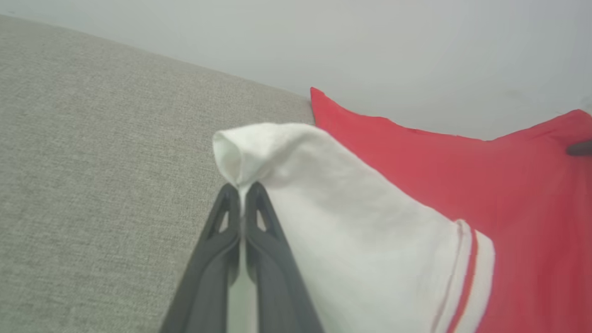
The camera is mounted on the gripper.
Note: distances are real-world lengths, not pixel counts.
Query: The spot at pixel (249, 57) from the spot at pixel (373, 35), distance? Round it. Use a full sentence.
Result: The spot at pixel (249, 57) and the spot at pixel (373, 35) sit about 0.21 meters from each other.
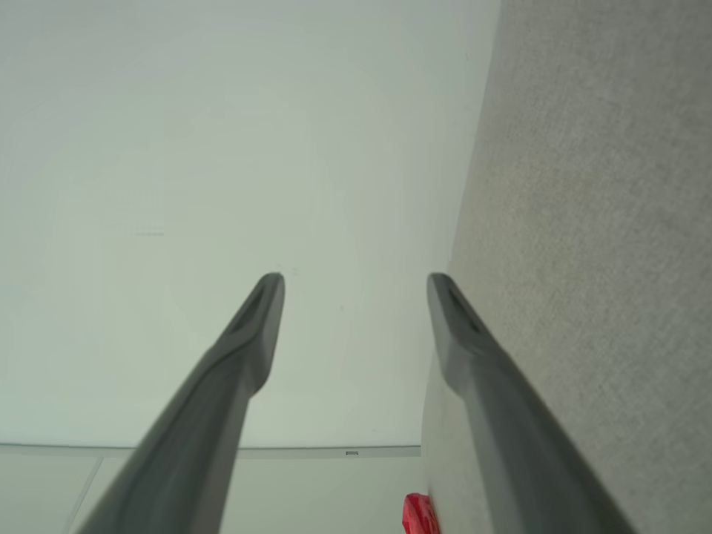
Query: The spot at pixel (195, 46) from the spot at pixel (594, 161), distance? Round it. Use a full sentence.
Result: The spot at pixel (195, 46) and the spot at pixel (594, 161) sit about 0.52 meters from each other.
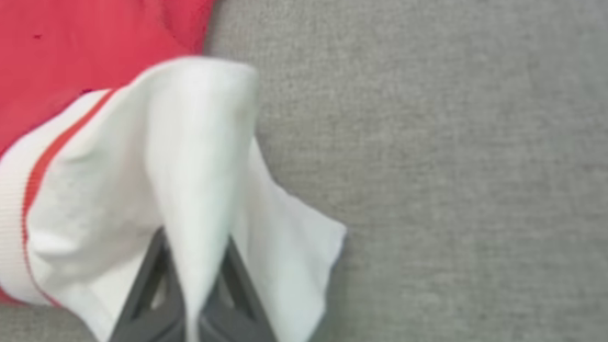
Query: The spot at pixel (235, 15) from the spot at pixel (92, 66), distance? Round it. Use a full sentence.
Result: The spot at pixel (235, 15) and the spot at pixel (92, 66) sit about 0.06 meters from each other.
